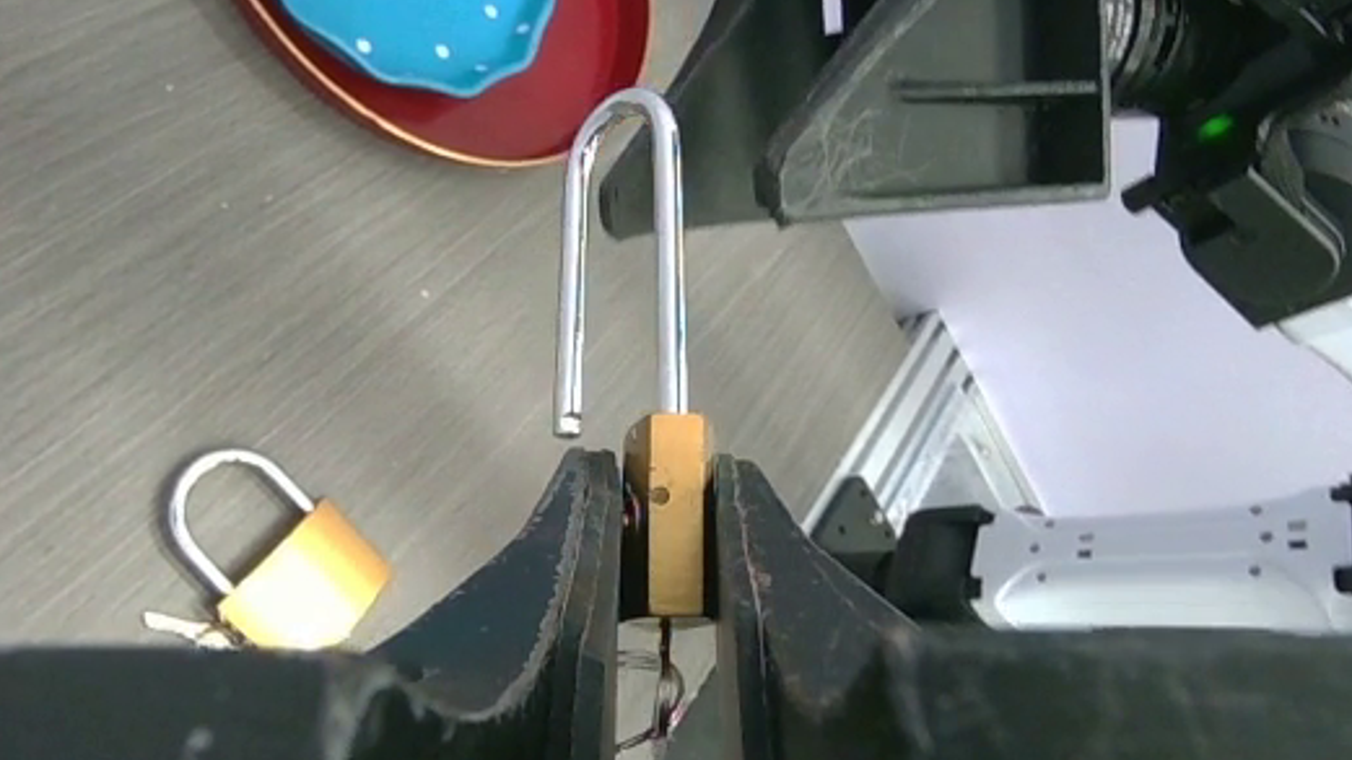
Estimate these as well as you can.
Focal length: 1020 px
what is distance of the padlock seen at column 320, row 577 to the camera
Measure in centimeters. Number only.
44.8

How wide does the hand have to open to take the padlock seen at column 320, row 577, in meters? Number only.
0.064

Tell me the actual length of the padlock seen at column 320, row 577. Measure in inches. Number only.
3.8

